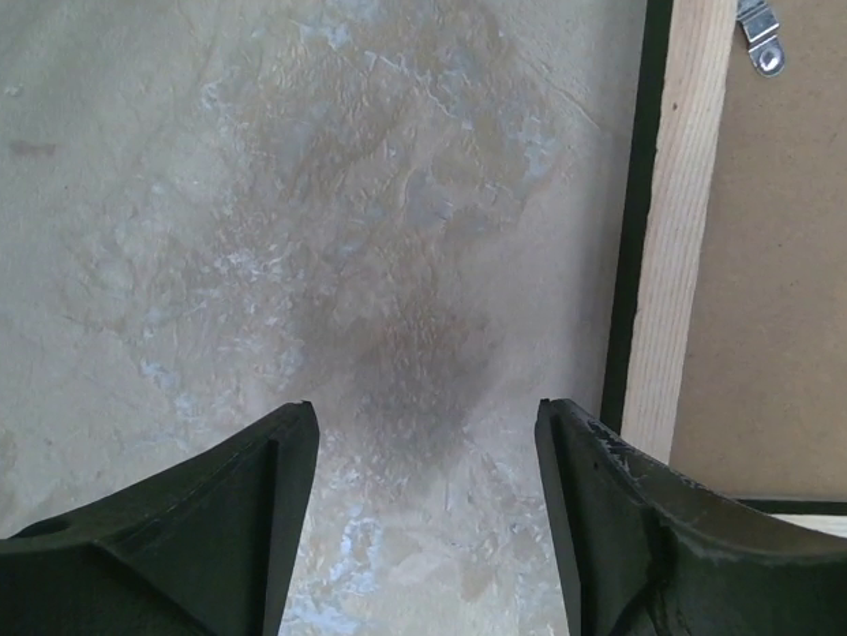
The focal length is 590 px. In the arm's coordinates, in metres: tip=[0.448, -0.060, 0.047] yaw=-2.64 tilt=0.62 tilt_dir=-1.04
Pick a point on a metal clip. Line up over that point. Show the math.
Metal clip: at (761, 27)
Spot straight below the gripper: (436, 377)
Error right in the image: about 0.086 m
Error up in the image: about 0.097 m
Image right, in the arm's axes = (cos(yaw), sin(yaw)) = (cos(-2.64), sin(-2.64)) = (-0.877, -0.481)
Image up, in the arm's axes = (-sin(yaw), cos(yaw)) = (0.481, -0.877)
Move = error right * image right + error up * image up = 0.086 * (-0.877, -0.481) + 0.097 * (0.481, -0.877) = (-0.029, -0.126) m
Target = tip + move = (0.448, -0.060) + (-0.029, -0.126) = (0.419, -0.186) m
Distance to move = sqrt((-0.029)^2 + (-0.126)^2) = 0.129 m
Already lined up (within 0.02 m)? 0.129 >= 0.02, so no
